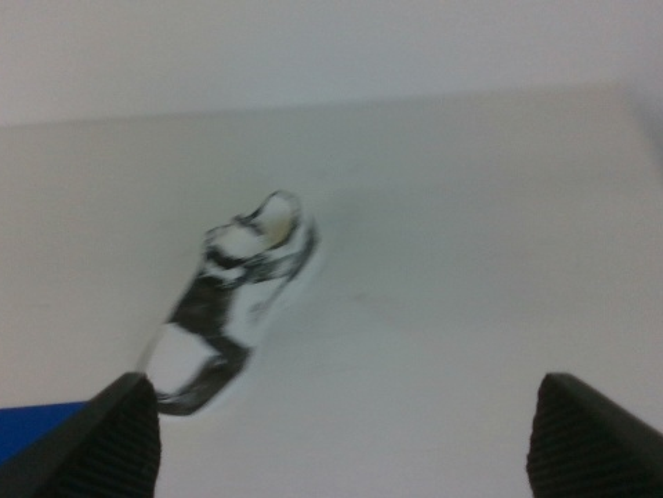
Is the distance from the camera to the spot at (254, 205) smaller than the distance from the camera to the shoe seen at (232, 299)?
No.
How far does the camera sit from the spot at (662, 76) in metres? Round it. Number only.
0.56
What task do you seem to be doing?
Reaching to pick up a shoe
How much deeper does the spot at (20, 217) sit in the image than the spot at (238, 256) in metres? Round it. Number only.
0.15
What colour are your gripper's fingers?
Black
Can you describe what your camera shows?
A black and white shoe lies on a pale, plain surface, with two dark gripper fingers at the bottom of the view and a bit of something blue in the lower left corner.
